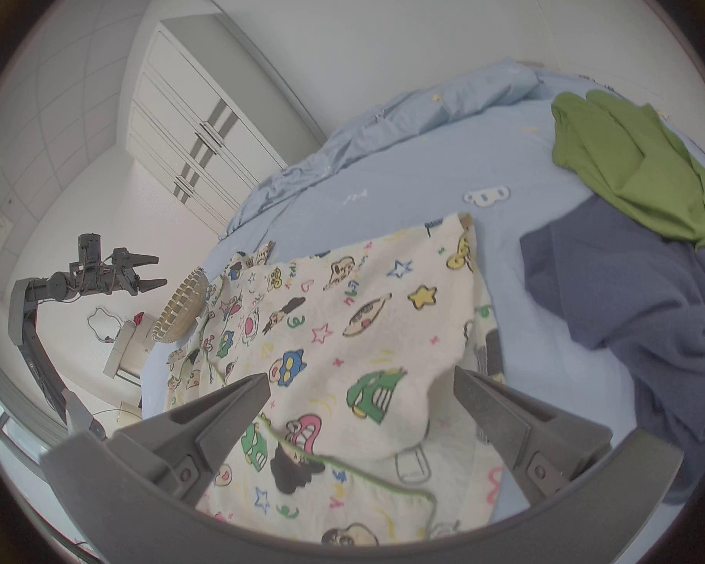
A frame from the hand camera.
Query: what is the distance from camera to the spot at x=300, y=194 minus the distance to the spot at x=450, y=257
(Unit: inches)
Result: roughly 17.5in
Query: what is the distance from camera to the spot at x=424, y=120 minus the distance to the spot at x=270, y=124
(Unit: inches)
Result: roughly -26.5in
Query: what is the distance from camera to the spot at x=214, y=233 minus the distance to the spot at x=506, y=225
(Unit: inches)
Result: roughly 76.1in
